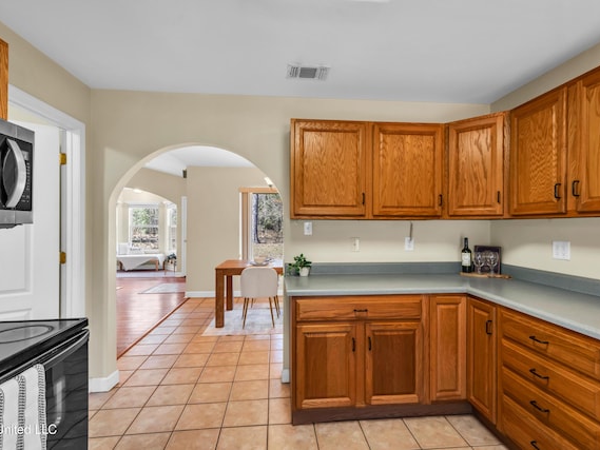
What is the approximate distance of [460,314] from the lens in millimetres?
2156

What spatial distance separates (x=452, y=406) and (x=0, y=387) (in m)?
2.46

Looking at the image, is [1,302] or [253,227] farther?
[253,227]

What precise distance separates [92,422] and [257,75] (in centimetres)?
265

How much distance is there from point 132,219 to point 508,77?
33.0 feet

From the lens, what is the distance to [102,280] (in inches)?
101

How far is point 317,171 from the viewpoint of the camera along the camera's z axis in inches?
94.5

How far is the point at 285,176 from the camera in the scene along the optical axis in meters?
2.68

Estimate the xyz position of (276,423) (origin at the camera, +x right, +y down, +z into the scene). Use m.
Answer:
(-0.15, 1.33, 2.15)

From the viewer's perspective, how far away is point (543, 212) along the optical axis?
77.2 inches

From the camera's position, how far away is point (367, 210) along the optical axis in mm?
2419

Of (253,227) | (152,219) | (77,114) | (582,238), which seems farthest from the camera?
(152,219)

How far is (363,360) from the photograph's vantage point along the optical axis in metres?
2.11

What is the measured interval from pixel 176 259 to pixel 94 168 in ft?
21.2

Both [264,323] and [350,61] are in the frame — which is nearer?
[350,61]

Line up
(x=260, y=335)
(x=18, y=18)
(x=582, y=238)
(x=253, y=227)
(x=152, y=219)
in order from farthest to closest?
(x=152, y=219) > (x=253, y=227) > (x=260, y=335) > (x=582, y=238) > (x=18, y=18)

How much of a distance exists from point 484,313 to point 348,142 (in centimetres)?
148

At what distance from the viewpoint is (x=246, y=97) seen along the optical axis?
104 inches

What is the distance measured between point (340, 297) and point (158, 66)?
78.5 inches

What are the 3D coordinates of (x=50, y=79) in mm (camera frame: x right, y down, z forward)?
(-1632, -951, 2098)

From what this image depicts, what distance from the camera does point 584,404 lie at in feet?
4.54

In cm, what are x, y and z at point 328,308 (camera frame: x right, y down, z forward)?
(19, 55, 209)
